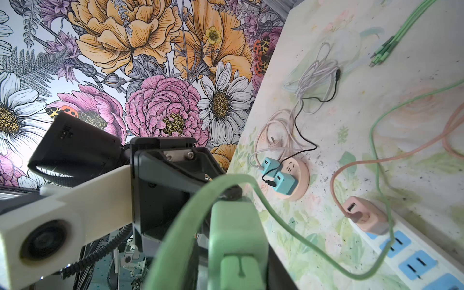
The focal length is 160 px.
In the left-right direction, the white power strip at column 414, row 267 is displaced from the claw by 221 millimeters right.
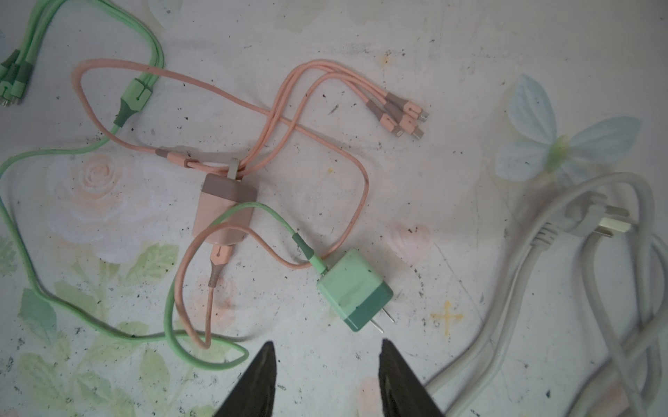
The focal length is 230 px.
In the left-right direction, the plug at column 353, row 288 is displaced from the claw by 21 millimeters right.
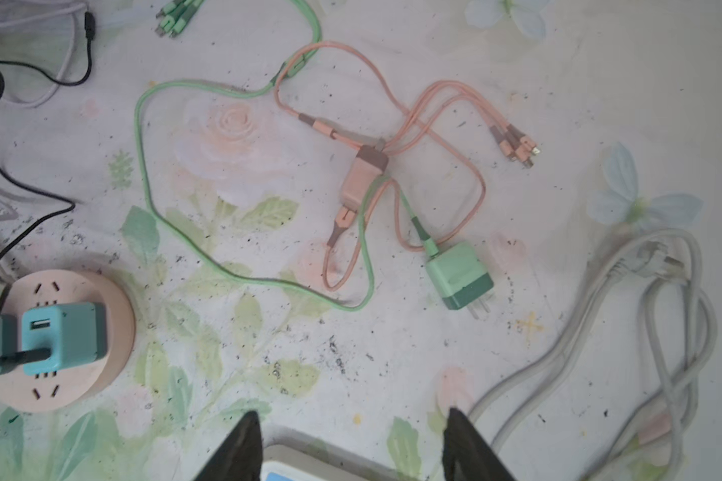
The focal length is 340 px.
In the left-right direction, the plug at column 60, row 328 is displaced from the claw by 189 millimeters left.
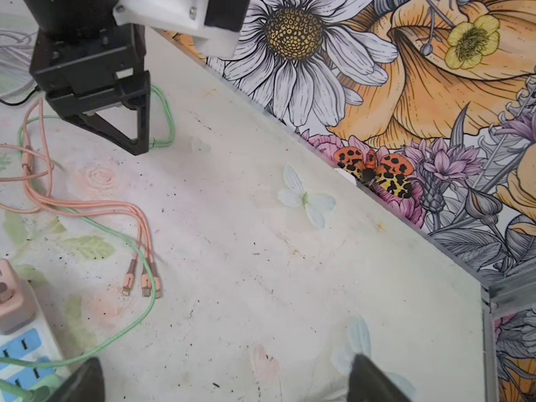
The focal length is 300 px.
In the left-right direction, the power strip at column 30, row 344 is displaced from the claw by 158 millimeters left.
